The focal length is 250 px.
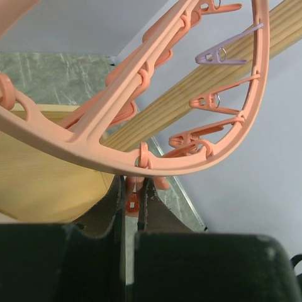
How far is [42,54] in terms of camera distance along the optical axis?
1.932 ft

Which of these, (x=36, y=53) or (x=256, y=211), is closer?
(x=36, y=53)

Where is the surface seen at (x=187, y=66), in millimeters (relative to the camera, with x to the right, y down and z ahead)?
(102, -240, 699)

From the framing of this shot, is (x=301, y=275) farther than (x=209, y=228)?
No

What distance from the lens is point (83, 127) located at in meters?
0.101

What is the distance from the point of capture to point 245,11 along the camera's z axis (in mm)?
584

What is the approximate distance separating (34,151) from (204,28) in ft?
1.698

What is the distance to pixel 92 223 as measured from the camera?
0.256ft

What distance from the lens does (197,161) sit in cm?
15.3

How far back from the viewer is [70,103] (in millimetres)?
585

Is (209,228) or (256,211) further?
(209,228)

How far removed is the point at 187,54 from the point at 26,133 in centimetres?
67.4

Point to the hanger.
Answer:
(104, 148)

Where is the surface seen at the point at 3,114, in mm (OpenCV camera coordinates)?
(-48, -12, 78)

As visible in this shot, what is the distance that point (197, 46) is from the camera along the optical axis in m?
0.668

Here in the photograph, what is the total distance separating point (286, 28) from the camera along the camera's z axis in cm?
28.4

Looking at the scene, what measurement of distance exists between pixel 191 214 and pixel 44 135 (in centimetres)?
69.7
